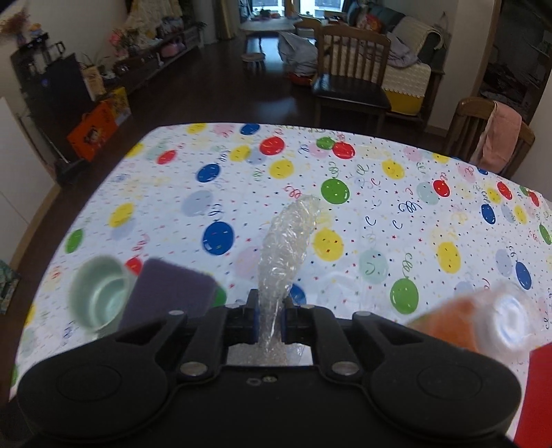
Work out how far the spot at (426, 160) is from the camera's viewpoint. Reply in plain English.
Somewhere near 40.7 centimeters.

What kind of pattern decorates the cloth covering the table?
It has colourful round balloon shapes on a white background.

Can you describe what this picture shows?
A dark gripper is held over a table with a colourful balloon-print cloth, with wooden chairs and a dark floor in the room behind it.

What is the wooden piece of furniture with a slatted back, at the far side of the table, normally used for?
It is a chair, normally used for sitting on.

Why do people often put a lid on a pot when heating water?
A lid keeps heat in, so the water boils sooner.

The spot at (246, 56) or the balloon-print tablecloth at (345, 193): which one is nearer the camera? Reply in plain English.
Closer: the balloon-print tablecloth at (345, 193)

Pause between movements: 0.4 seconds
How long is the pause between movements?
0.4 seconds

